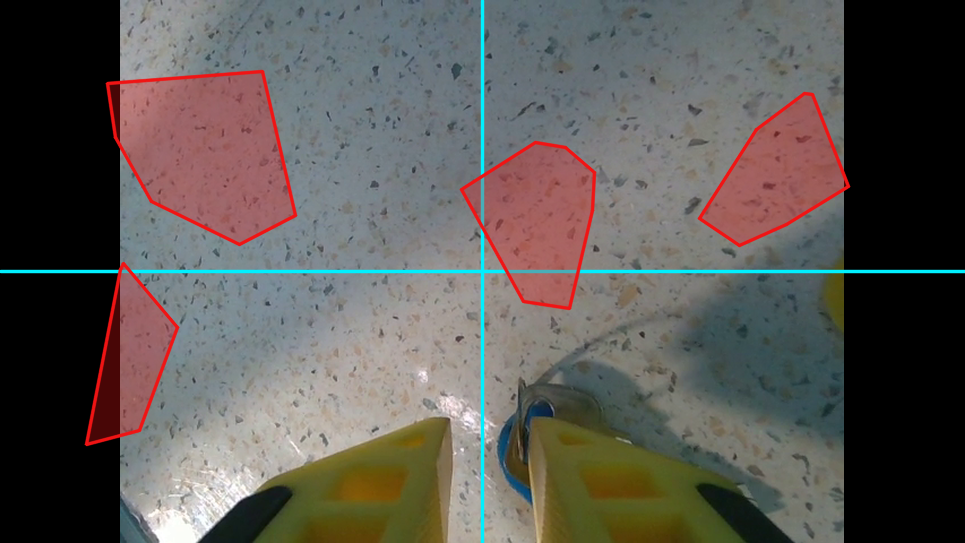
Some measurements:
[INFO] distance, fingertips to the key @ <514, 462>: 1.7 cm
